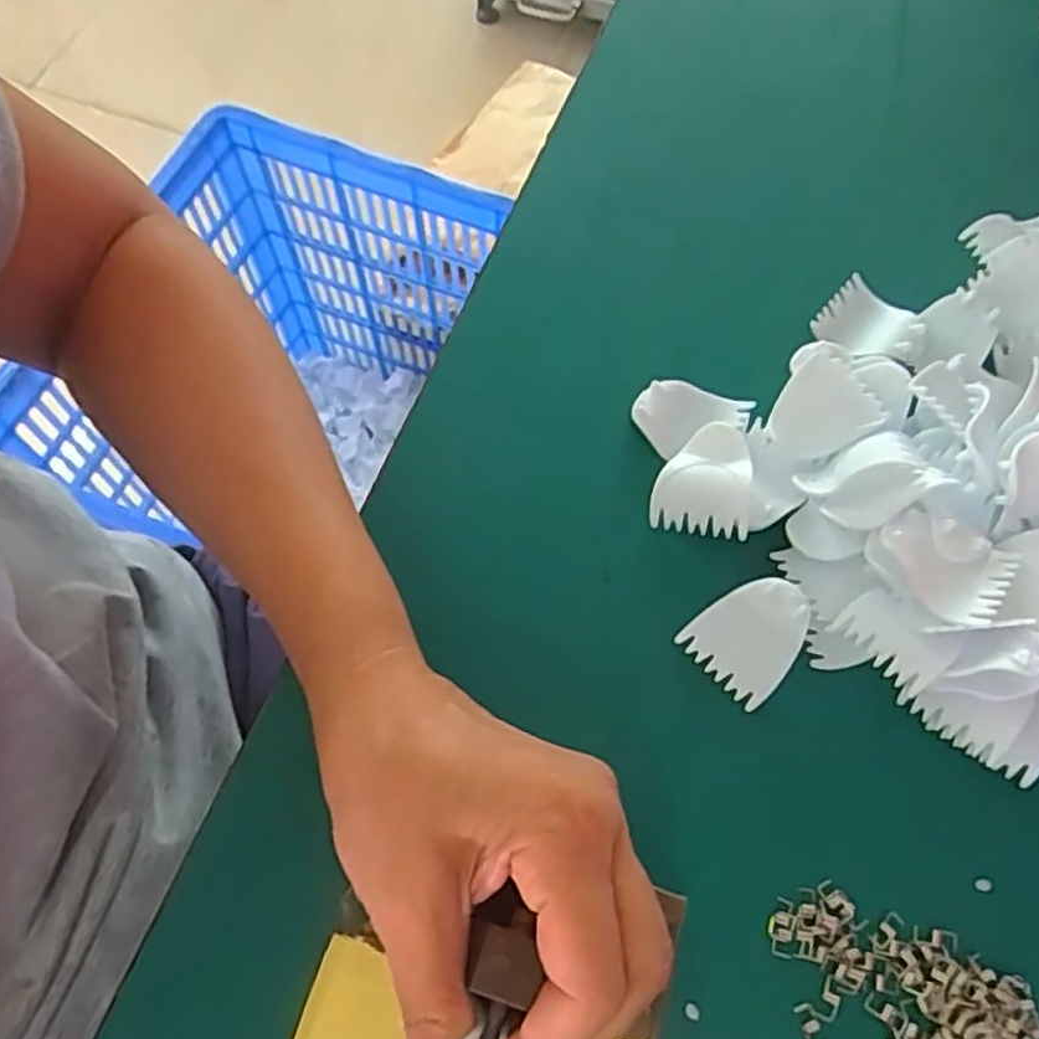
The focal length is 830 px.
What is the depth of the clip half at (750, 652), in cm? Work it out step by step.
Edges: (708, 674), (797, 586)
Real size ≈ 4.8 cm
Apparent size = √((797 - 708)² + (674 - 586)²) = 125 px
Depth = focal length × real size / apparent size = 830 × 4.8 / 125 = 31.9 cm
